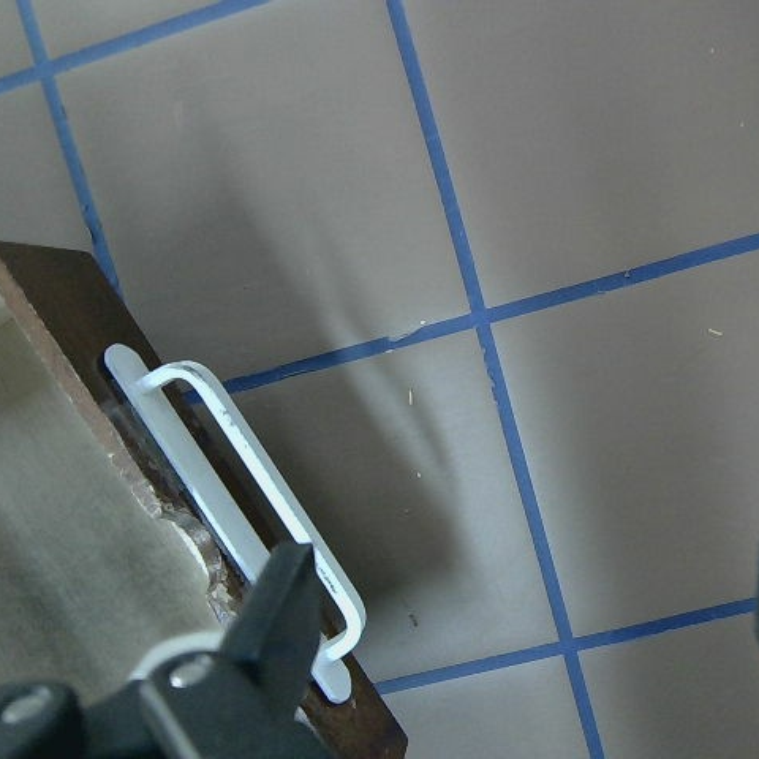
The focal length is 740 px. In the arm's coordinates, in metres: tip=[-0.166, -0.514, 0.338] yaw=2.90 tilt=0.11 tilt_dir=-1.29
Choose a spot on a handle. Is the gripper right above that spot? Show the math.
Handle: pixel (143, 386)
Spot straight below the gripper: (541, 379)
Offset right in the image ≈ -0.200 m
Offset up in the image ≈ 0.014 m
Image right, in the arm's axes = (cos(yaw), sin(yaw)) = (cos(2.90), sin(2.90)) = (-0.971, 0.239)
Image up, in the arm's axes = (-sin(yaw), cos(yaw)) = (-0.239, -0.971)
Move = offset right · image right + offset up · image up = -0.200 · (-0.971, 0.239) + 0.014 · (-0.239, -0.971) = (0.191, -0.061) m
Goal = tip + move = (-0.166, -0.514) + (0.191, -0.061) = (0.025, -0.575) m
Distance to move = √(0.191² + (-0.061)²) = 0.201 m
Lined up (within 0.02 m)? 0.201 ≥ 0.02, so no
